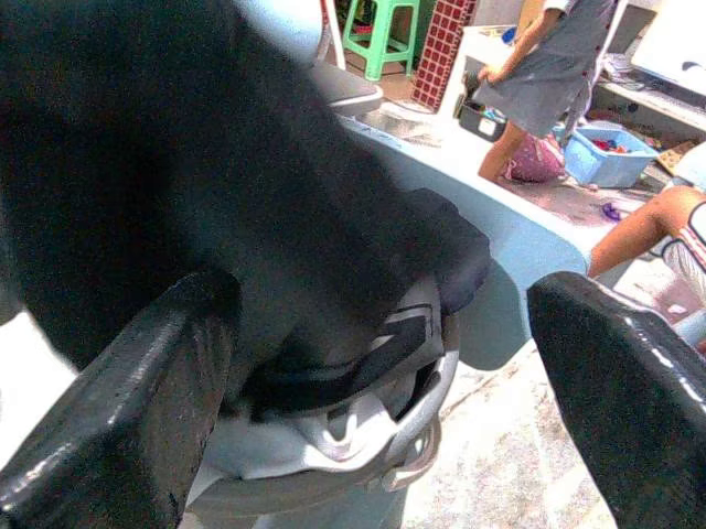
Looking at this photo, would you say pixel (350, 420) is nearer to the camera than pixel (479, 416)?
yes
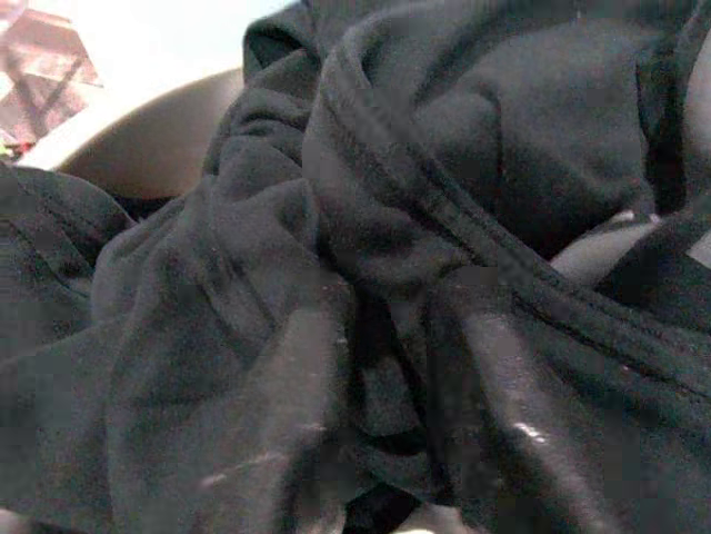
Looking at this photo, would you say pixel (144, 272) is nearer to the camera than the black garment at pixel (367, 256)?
no
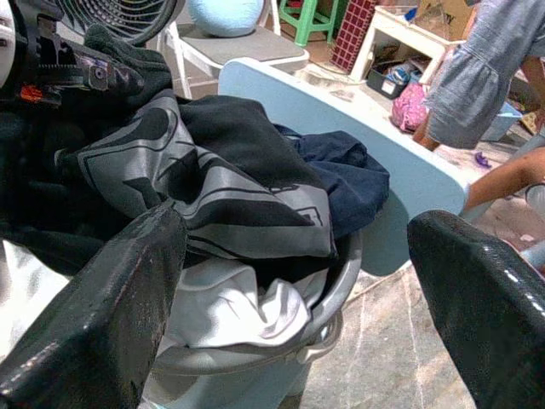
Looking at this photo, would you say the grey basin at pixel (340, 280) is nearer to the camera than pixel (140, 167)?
no
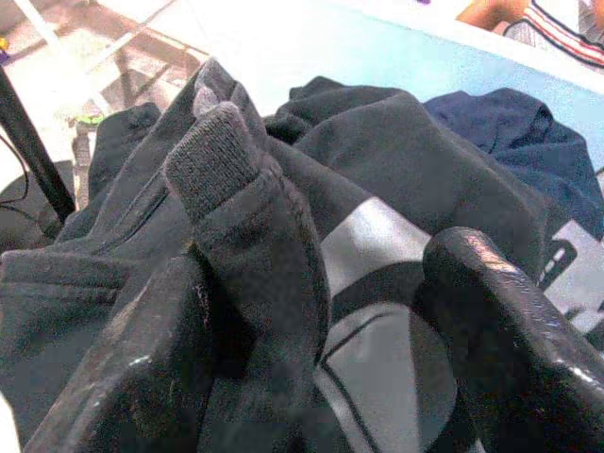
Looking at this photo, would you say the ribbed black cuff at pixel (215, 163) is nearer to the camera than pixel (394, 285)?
yes
